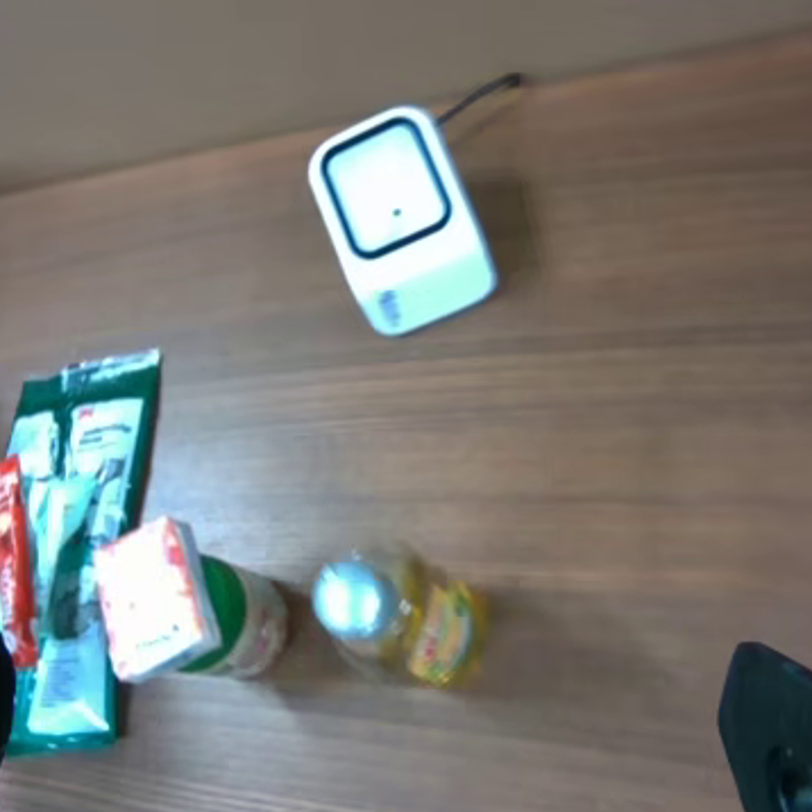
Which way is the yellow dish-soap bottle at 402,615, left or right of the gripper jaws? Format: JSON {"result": "right"}
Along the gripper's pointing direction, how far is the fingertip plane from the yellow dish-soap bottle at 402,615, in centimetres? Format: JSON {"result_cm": 17.2}
